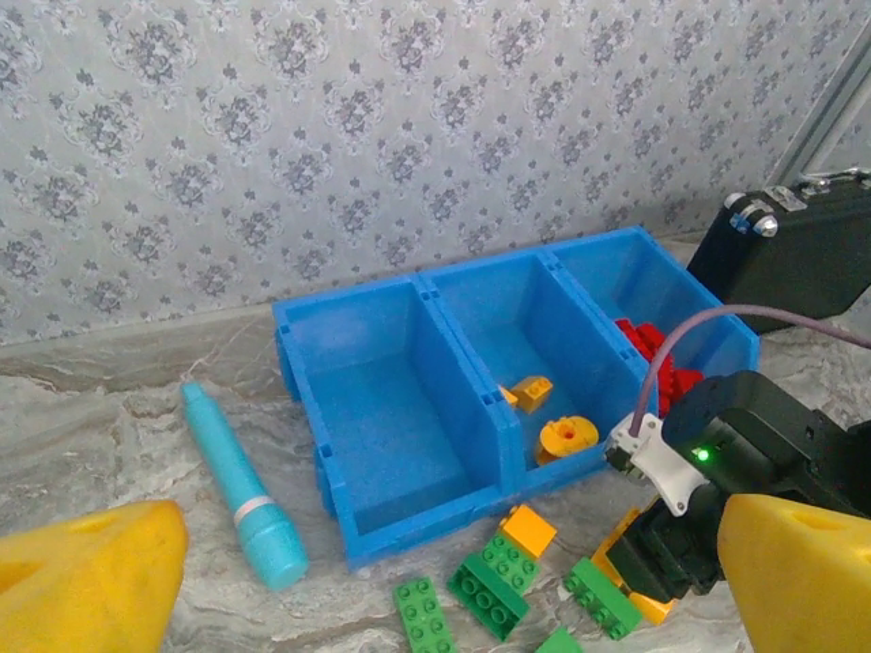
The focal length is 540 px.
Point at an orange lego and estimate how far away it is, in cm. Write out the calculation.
Location: (531, 533)
Edges: (509, 516), (546, 546)
Size in the image = √((546 - 509)² + (546 - 516)²) = 48 px
Physical size ≈ 4.0 cm
Depth = focal length · physical size / size in the image = 540 · 4.0 / 48 = 45.0 cm
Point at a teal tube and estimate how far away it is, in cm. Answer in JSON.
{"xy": [270, 540], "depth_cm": 42.7}
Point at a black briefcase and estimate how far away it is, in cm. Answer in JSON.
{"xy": [781, 248], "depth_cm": 55.3}
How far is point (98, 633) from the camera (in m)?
0.07
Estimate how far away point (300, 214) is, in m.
0.62
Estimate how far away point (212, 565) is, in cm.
45.1
